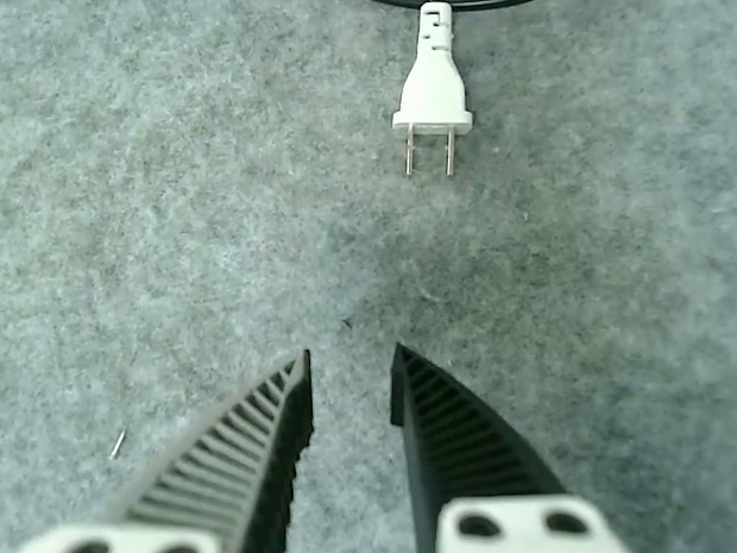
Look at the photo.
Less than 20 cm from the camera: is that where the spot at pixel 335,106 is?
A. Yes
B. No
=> A
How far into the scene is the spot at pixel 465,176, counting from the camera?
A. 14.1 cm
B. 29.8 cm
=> A
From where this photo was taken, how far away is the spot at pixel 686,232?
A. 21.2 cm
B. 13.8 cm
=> B
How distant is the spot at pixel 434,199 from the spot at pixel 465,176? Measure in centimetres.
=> 1.0 cm.
